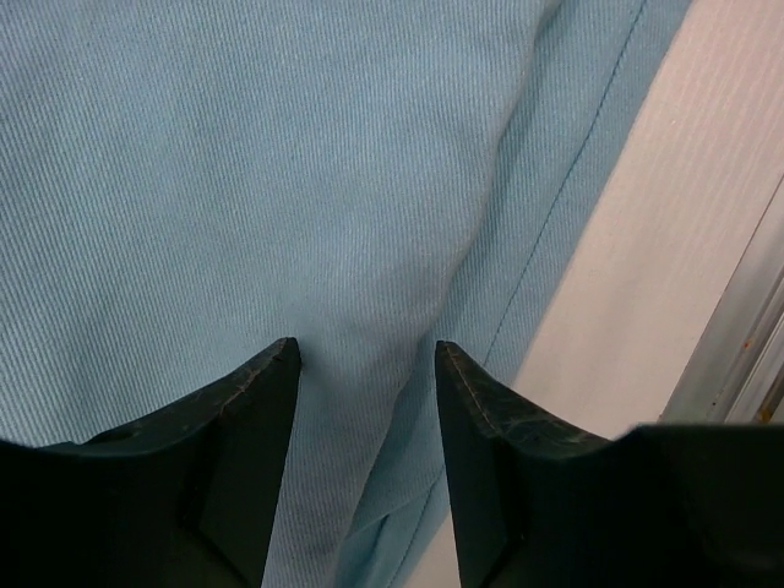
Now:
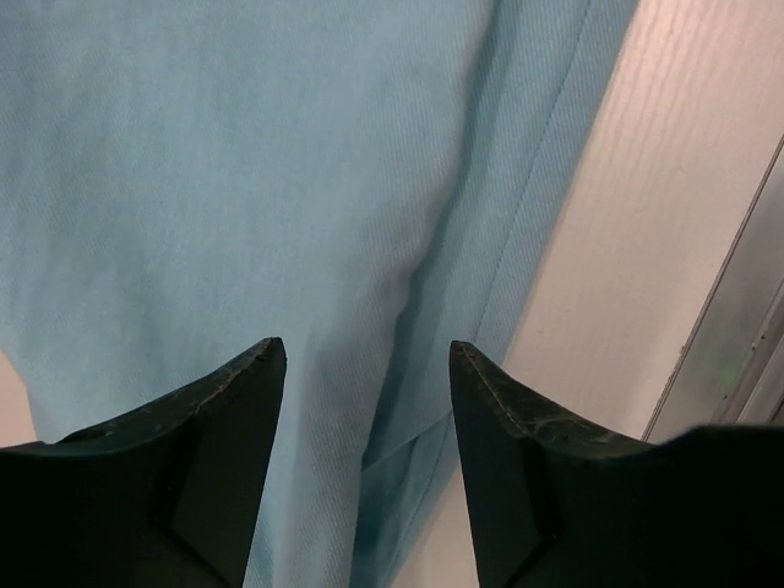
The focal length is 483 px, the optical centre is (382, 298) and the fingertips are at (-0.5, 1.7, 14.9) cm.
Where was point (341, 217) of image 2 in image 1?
[345, 271]
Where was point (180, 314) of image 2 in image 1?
[122, 370]
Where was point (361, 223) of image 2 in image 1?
[375, 281]
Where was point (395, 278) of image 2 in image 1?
[408, 344]
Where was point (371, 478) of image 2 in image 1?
[346, 554]
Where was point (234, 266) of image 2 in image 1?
[197, 314]
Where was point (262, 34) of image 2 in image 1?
[263, 57]
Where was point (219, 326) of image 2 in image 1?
[170, 384]
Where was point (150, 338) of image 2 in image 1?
[81, 399]
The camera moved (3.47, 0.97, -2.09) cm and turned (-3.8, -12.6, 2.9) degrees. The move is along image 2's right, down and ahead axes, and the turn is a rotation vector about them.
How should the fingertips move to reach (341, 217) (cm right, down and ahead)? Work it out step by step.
In image 1: (345, 271)
Lens distortion: small
Without the rotation = (345, 271) rotated by (3.8, 12.6, -2.9) degrees = (450, 237)
Disparity in x = 450 − 341 = 109 px
Pixels from centre = 450 − 382 = 68 px
Depth = (focal length × move right − pixels from centre × move ahead) / disparity = (483 × 3.47 − 68 × (-2.09)) / 109 = (1676.01 − (-142.12)) / 109 = 1818.13 / 109 = 16.7 cm
Right of the camera = (x − centre x) × depth / focal length = (341 − 382) × 16.7 / 483 = -1.4 cm
Down from the camera = (y − centre y) × depth / focal length = (217 − 298) × 16.7 / 483 = -2.8 cm
Offset = (right, down, depth) − fingertips = (-1.4, -2.8, 16.7) − (-0.5, 1.7, 14.9) = (-0.9, -4.5, 1.8) cm
Between the fingers? no
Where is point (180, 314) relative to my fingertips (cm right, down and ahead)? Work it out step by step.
In image 1: (122, 370)
Lens distortion: small
Without the rotation = (122, 370) rotated by (3.8, 12.6, -2.9) degrees = (250, 342)
Disparity in x = 250 − 180 = 70 px
Pixels from centre = 250 − 382 = -132 px
Depth = (focal length × move right − pixels from centre × move ahead) / disparity = (483 × 3.47 − (-132) × (-2.09)) / 70 = (1676.01 − 275.88) / 70 = 1400.13 / 70 = 20.0 cm
Right of the camera = (x − centre x) × depth / focal length = (180 − 382) × 20.0 / 483 = -8.4 cm
Down from the camera = (y − centre y) × depth / focal length = (314 − 298) × 20.0 / 483 = 0.7 cm
Offset = (right, down, depth) − fingertips = (-8.4, 0.7, 20.0) − (-0.5, 1.7, 14.9) = (-7.9, -1.0, 5.1) cm
Between the fingers? no
